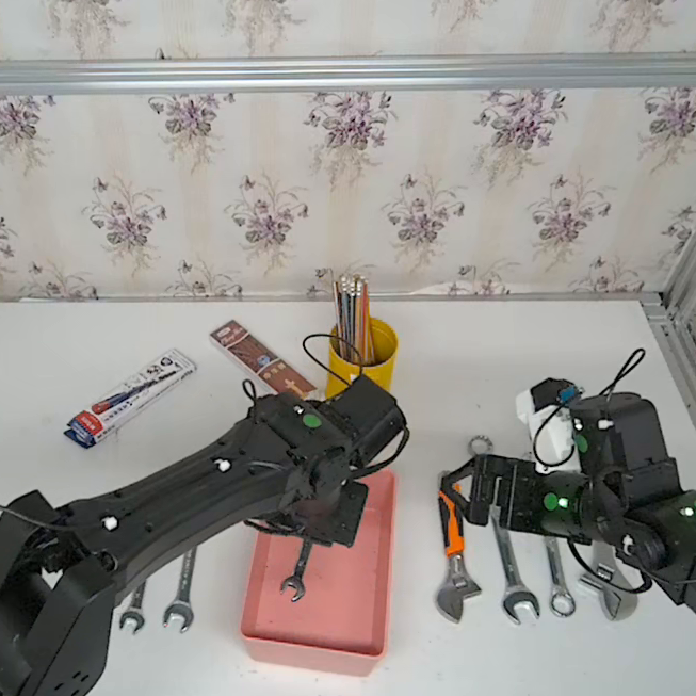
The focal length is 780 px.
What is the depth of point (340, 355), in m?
1.044
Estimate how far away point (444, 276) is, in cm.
123.9
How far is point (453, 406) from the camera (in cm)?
109.6
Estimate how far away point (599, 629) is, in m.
0.901
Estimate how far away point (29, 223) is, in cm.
115.4
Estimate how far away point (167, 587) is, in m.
0.921
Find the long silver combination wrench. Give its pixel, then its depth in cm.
(520, 594), 91.9 cm
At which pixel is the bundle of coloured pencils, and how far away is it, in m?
(355, 302), 1.015 m
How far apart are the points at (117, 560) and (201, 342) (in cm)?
72.1
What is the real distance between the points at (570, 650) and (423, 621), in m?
0.171
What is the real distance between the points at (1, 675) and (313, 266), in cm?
85.7
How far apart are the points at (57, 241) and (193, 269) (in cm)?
21.0
